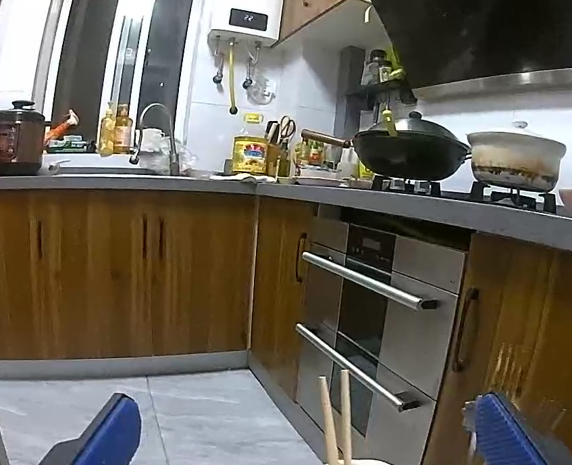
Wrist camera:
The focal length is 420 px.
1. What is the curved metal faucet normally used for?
Running water into the sink
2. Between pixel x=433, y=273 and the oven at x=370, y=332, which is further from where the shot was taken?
The oven at x=370, y=332.
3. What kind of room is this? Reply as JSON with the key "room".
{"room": "kitchen"}
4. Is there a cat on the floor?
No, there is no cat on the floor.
